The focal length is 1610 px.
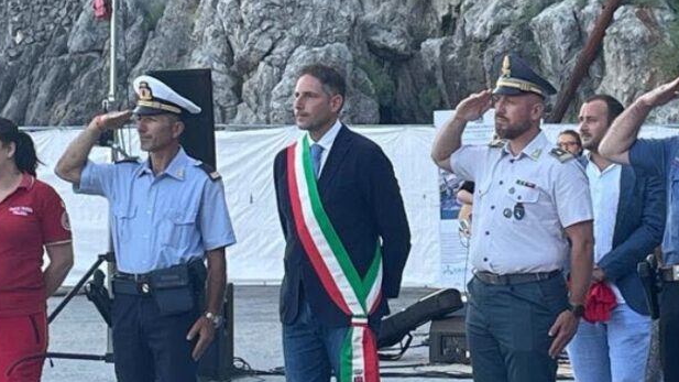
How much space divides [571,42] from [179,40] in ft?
34.5

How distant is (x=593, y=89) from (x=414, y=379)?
12.9m

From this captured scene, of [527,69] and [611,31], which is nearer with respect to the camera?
[527,69]

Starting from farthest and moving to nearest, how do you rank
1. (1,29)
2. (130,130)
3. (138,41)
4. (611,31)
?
(1,29) > (138,41) > (611,31) > (130,130)

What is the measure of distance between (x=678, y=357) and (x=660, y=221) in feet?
4.34

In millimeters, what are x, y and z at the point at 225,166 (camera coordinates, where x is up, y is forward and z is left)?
(283, 18900, 1332)

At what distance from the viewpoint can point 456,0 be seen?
1087 inches

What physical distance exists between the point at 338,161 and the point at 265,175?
11.8 metres

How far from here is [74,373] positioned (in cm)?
1265

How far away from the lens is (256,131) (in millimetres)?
18766

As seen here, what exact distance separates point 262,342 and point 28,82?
24.6 m

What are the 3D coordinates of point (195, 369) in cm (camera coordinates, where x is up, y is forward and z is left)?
(-78, 715, 63)

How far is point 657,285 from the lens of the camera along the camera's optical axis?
24.6ft

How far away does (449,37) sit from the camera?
27215mm

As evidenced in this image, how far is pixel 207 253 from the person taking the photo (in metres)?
7.17

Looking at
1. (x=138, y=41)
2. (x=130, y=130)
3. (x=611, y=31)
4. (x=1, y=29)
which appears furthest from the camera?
(x=1, y=29)

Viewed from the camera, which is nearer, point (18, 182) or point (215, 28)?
point (18, 182)

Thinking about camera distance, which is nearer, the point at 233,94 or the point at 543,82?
the point at 543,82

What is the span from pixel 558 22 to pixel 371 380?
18.5 m

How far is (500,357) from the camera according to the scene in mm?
6631

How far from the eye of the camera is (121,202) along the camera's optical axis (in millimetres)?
7238

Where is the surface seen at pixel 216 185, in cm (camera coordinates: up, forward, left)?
(2, 724, 55)

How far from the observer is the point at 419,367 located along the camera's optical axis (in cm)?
1256
